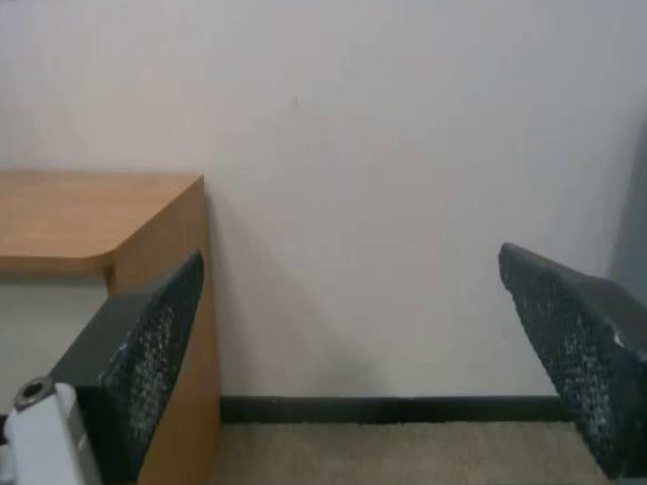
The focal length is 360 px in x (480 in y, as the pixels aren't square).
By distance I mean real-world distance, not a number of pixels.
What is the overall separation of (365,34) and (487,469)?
704 mm

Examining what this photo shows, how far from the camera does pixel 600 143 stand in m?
0.69

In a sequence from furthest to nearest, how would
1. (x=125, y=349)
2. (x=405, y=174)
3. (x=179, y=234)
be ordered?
1. (x=405, y=174)
2. (x=179, y=234)
3. (x=125, y=349)

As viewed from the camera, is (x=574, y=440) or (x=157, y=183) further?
(x=574, y=440)

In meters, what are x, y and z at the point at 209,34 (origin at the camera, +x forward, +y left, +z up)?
(0.628, 0.200, 0.276)

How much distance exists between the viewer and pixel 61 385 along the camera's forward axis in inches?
2.79

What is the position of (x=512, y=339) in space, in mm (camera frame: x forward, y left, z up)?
(806, -428, -165)

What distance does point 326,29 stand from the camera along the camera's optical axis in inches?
24.88

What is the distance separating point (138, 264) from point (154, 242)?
0.05 meters

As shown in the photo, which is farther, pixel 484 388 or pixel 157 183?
pixel 484 388

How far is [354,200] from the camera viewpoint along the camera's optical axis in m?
0.71

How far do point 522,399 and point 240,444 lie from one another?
26.07 inches

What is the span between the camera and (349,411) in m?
0.84

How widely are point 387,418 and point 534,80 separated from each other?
0.62 m

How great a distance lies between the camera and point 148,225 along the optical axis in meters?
0.46

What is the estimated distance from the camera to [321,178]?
701 millimetres

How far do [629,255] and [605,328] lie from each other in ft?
2.80

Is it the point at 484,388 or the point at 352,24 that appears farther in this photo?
the point at 484,388

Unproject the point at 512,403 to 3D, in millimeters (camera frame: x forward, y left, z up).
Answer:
(843, -449, -288)

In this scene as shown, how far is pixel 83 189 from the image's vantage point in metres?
0.59

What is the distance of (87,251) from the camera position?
382mm

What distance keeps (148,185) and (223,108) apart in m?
0.17

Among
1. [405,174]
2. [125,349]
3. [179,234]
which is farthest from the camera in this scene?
[405,174]
